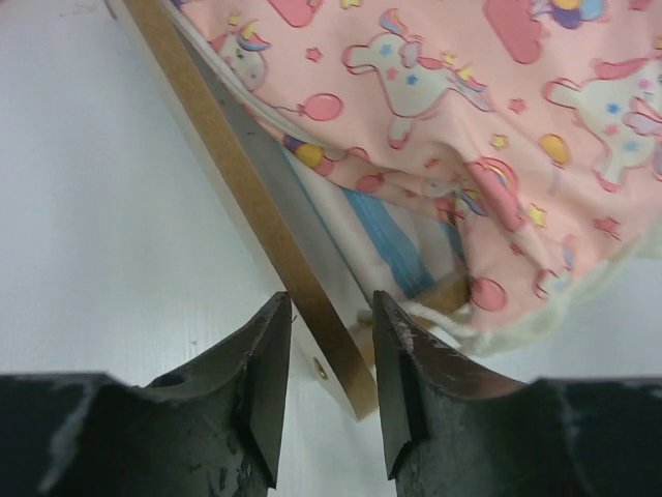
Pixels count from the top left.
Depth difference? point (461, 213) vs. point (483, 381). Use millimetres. 110
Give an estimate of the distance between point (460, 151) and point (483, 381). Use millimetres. 108
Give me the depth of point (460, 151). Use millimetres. 157
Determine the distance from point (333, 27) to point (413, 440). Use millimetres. 158
